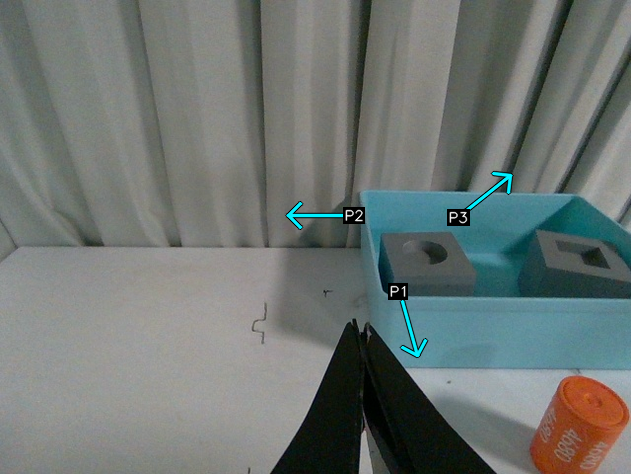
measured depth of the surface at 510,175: 571 mm
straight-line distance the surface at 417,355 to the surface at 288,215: 277 mm
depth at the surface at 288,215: 582 mm
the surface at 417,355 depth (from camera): 405 mm
